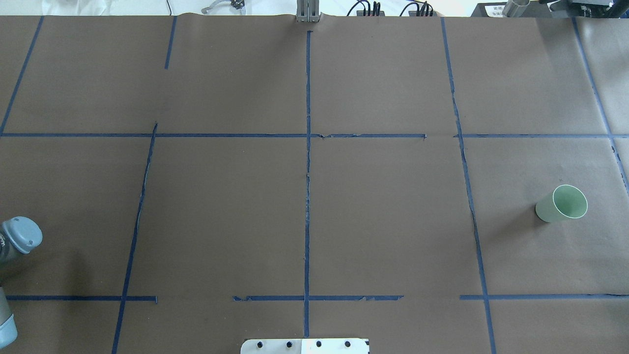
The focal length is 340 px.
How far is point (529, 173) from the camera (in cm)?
86.1
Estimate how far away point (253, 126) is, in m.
0.901
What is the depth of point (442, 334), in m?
0.733
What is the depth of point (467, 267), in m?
0.786
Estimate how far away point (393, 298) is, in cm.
75.9
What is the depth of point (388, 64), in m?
0.980
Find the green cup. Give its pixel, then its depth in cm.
(567, 201), 79.7 cm
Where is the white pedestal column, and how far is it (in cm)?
(278, 345), 70.8 cm
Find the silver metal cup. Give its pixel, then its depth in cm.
(513, 8), 107.5 cm
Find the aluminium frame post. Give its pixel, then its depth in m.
(307, 11), 0.991 m
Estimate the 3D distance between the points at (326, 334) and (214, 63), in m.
0.767
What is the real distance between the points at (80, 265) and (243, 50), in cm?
68.1
